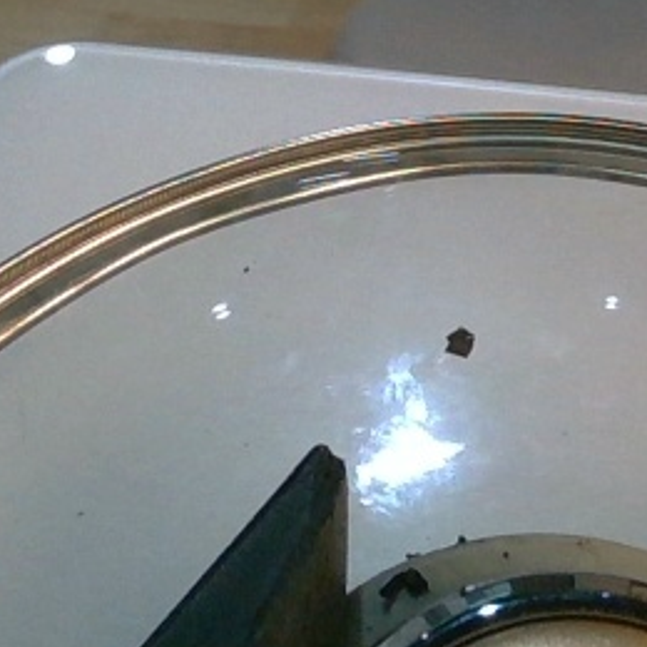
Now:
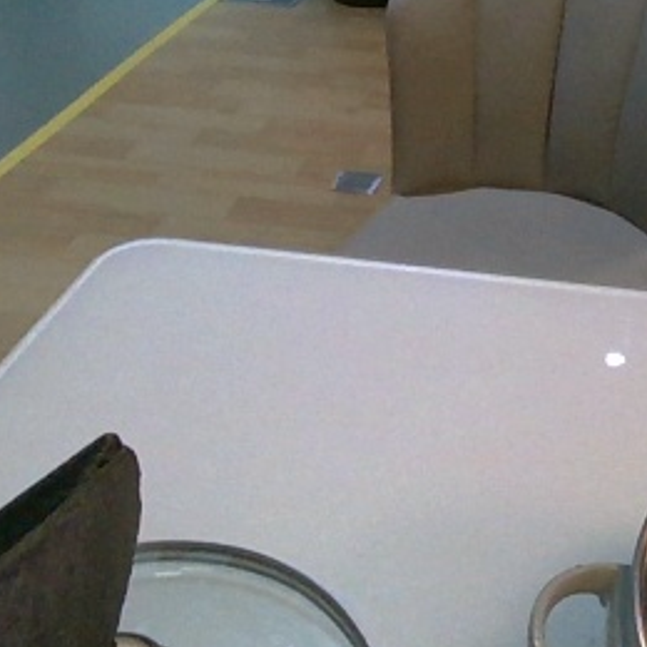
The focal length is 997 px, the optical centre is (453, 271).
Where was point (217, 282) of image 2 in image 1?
[149, 108]
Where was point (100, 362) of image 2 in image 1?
out of view
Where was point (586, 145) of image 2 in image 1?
out of view
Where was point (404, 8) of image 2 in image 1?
out of view
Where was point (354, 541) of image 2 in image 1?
hidden
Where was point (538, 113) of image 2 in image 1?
out of view
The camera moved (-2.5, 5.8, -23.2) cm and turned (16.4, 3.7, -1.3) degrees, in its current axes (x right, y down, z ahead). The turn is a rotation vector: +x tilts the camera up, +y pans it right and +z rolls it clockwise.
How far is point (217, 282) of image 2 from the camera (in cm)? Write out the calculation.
In image 1: (149, 108)
Lens distortion: small
Without the rotation = (149, 108) rotated by (-16.4, -3.7, 1.3) degrees = (80, 387)
Parallax in x = 80 - 217 = -137 px
Pixels from centre = 80 - 453 = -373 px
Depth = (focal length · move right - pixels from centre · move ahead) / parallax = (997 · (-2.5) - (-373) · (-23.2)) / (-137) = (-2492.5 - 8653.6) / (-137) = -11146.1 / (-137) = 81.4 cm
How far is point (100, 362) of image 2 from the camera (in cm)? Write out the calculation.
In image 1: out of view, so can't triangulate
Estimated depth ≈ 71.3 cm
